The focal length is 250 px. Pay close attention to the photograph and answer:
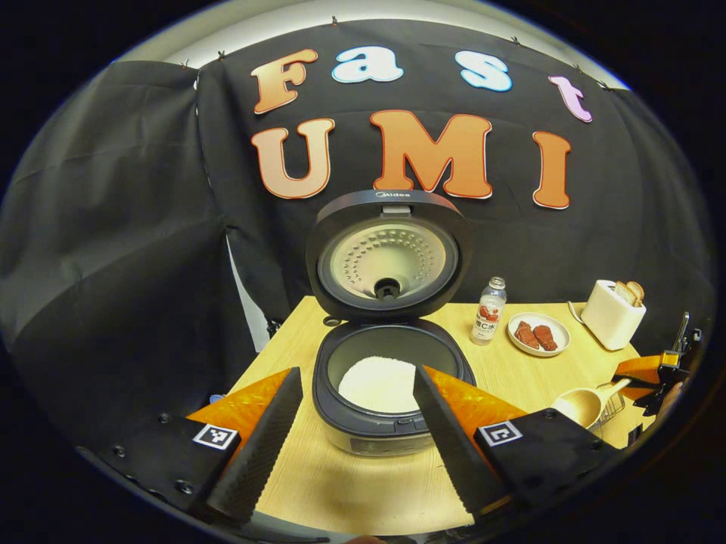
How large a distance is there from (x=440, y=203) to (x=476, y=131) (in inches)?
20.53

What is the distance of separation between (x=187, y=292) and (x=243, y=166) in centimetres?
59.0

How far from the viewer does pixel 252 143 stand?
28.83 inches

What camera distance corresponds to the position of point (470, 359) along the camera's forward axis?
502mm

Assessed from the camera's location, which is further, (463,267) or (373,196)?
(463,267)

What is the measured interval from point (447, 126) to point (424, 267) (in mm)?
526

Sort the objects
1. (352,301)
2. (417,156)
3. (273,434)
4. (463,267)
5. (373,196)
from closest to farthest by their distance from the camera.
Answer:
(273,434), (373,196), (463,267), (352,301), (417,156)

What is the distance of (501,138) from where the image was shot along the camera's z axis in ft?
1.702

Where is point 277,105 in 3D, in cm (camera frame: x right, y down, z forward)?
(-29.6, -69.0, 63.7)

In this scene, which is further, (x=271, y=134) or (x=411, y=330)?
(x=271, y=134)

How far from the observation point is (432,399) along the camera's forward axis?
0.105m

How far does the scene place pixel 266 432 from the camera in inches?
2.88

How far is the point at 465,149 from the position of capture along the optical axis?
0.563m

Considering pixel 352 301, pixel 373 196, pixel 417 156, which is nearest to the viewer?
pixel 373 196

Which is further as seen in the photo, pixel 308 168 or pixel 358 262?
pixel 308 168

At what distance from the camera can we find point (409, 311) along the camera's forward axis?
1.323ft

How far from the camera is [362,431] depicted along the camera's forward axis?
215mm

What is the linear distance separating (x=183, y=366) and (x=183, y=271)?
1.333 ft

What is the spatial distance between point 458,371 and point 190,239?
910 millimetres

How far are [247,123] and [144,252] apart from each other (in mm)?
657

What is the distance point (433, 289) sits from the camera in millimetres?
368

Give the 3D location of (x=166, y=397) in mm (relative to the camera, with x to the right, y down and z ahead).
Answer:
(-677, 498, 519)

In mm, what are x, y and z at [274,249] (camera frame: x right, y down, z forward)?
(-377, -110, 985)
